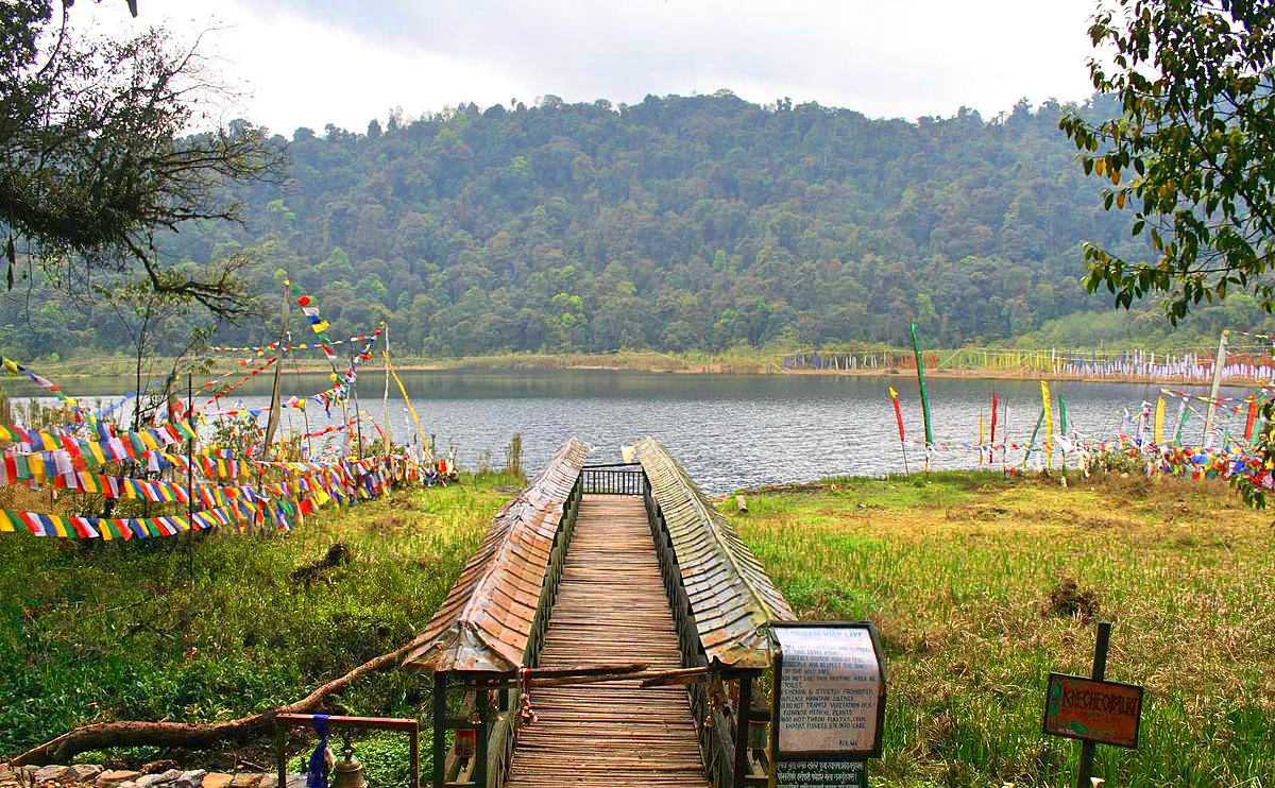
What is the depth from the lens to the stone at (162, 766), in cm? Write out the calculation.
Edge pixels: (143, 770), (178, 761)
Actual size across the line of sight ≈ 28.3 cm
Size in pixels = √((178 - 143)² + (770 - 761)²) = 36 px
Focal length ≈ 940 px
Distance = focal length × actual size / size in pixels = 940 × 28.3 / 36 = 738.9 cm
